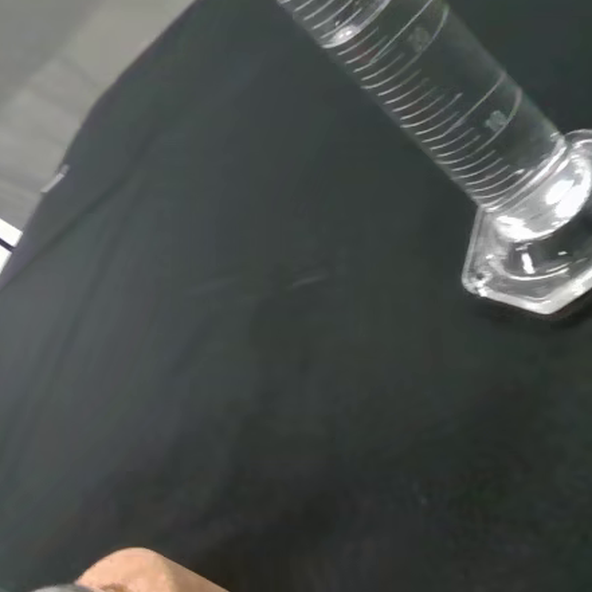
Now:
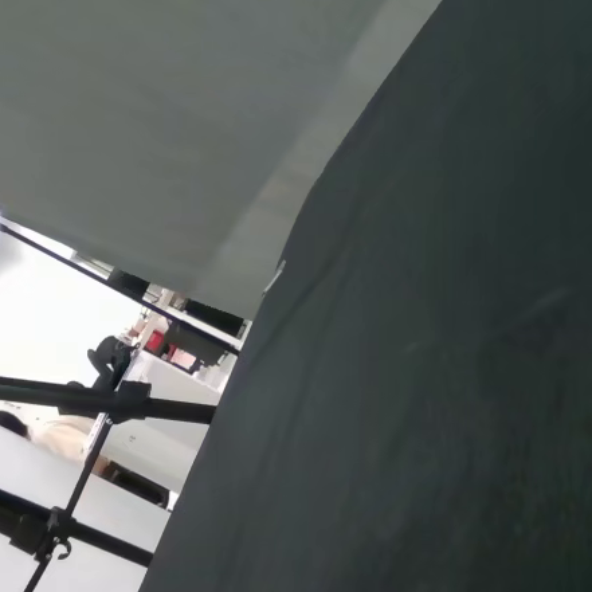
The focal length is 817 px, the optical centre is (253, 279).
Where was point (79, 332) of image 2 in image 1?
out of view
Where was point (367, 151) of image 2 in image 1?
[165, 79]
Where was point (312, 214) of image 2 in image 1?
[102, 125]
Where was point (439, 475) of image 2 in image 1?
[207, 403]
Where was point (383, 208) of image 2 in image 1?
[178, 148]
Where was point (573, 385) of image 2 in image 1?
[318, 352]
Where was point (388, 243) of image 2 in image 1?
[180, 185]
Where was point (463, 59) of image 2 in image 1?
[268, 24]
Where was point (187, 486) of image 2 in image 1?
out of view
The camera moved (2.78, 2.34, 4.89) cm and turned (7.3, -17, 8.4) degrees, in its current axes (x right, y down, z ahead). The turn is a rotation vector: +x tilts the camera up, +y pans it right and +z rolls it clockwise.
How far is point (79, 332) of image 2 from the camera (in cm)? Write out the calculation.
Match in image 1: out of view, so can't triangulate
Depth: about 743.4 cm
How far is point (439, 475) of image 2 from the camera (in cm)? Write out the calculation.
Match in image 1: (207, 403)
Lens distortion: small
With the camera's turn undone = (207, 403) rotated by (-7.3, 17, -8.4) degrees = (483, 506)
Shift in x = 483 - 439 = 44 px
Pixels from centre = 483 - 253 = 230 px
Depth = (focal length * move right - pixels from centre * move ahead) / shift = (817 * 2.78 - 230 * 4.89) / 44 = (2271.26 - 1124.7) / 44 = 1146.56 / 44 = 26.1 cm
